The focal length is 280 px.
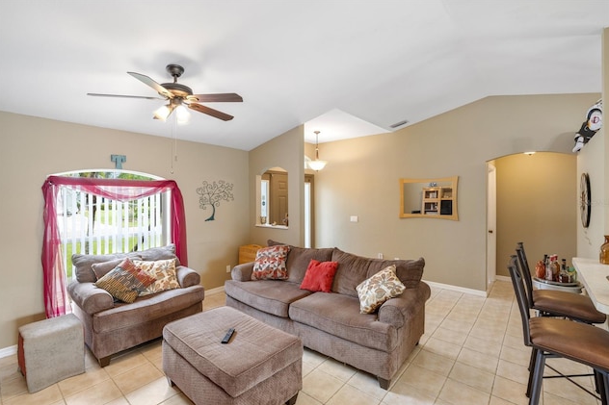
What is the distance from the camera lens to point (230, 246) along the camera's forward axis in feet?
15.6

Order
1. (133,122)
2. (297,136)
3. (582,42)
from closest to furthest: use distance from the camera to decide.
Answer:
(582,42), (133,122), (297,136)

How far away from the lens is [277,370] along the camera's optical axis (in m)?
1.88

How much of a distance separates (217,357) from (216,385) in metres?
0.16

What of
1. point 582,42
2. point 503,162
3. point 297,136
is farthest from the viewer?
point 503,162

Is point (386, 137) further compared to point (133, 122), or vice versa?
point (386, 137)

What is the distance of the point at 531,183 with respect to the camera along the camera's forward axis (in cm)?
485

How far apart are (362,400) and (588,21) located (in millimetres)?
3403

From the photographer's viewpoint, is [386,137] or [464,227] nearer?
[464,227]

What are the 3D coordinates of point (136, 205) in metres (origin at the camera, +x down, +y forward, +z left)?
(0.04, 3.82, 2.31)

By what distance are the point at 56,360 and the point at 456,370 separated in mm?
3400

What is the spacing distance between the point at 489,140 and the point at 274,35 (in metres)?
3.67

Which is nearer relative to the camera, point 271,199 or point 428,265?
point 428,265

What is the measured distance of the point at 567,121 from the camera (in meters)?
3.70

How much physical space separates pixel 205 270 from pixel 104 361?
1.94 metres

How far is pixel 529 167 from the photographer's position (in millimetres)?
4858

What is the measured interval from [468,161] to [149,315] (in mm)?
4788

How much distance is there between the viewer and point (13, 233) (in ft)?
9.14

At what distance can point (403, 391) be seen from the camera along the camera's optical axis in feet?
7.22

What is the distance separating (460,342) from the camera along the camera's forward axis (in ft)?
9.59

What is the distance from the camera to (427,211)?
4.84 metres

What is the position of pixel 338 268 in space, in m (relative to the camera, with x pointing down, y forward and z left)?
(0.76, 3.18, -0.39)

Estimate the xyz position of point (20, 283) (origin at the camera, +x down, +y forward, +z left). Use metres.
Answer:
(0.83, 2.83, 2.89)
